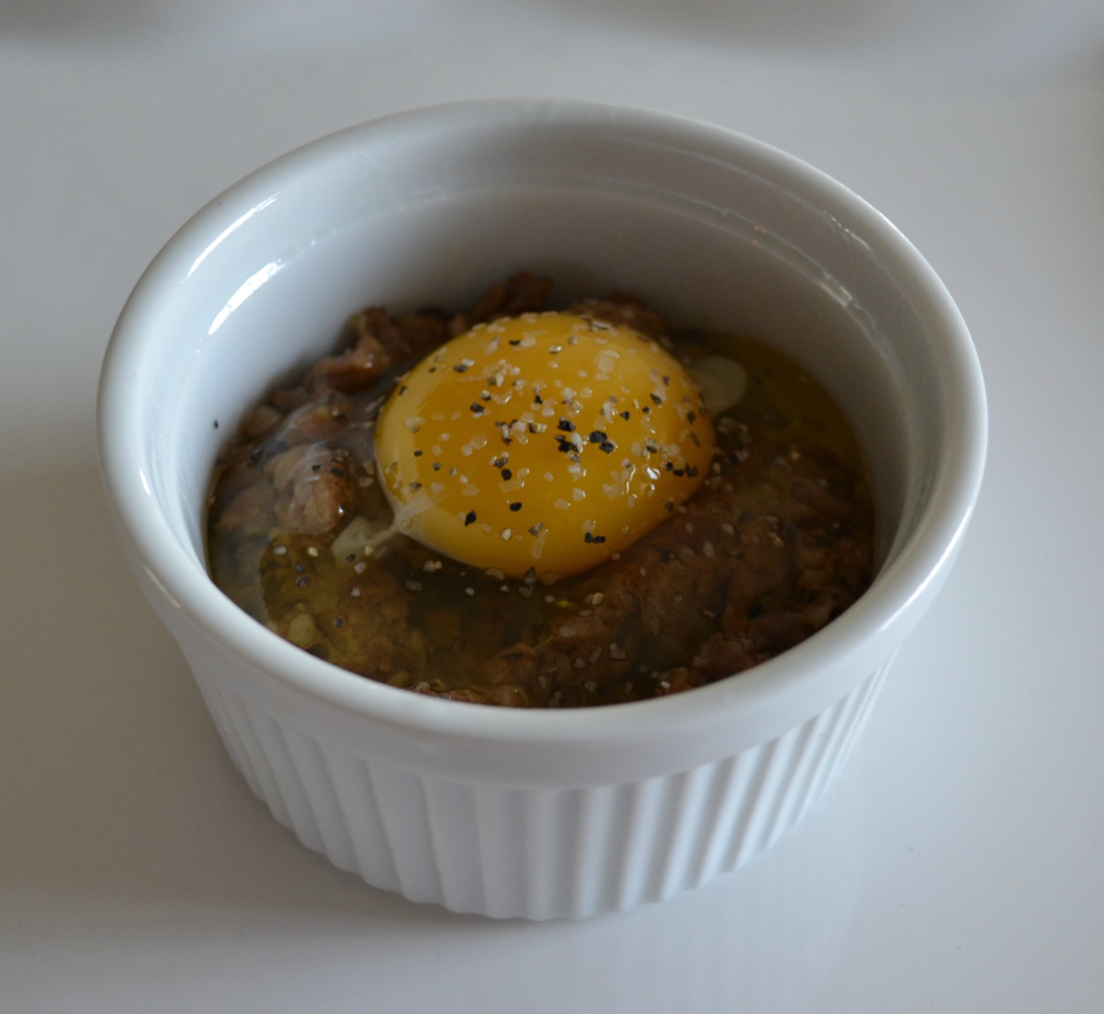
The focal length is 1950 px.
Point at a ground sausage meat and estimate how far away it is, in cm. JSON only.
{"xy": [566, 627], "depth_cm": 20.5}
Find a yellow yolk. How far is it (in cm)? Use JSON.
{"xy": [541, 443], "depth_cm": 21.2}
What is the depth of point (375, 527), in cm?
21.7
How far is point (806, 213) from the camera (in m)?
0.219
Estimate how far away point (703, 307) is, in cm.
24.0
